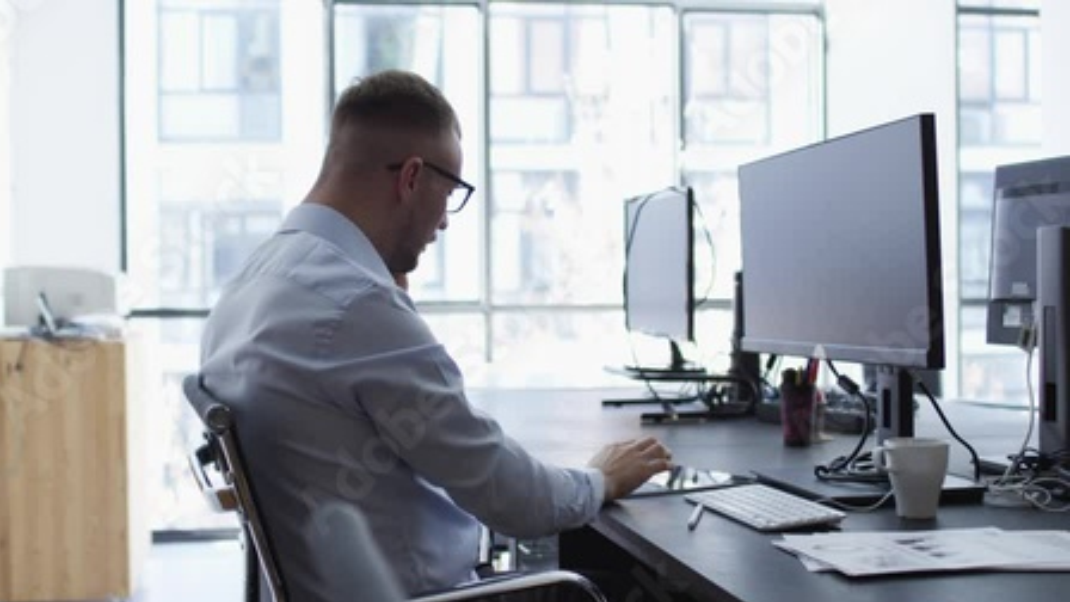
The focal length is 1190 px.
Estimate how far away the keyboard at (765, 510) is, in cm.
165.0
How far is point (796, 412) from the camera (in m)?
2.363
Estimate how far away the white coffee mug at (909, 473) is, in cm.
159.8
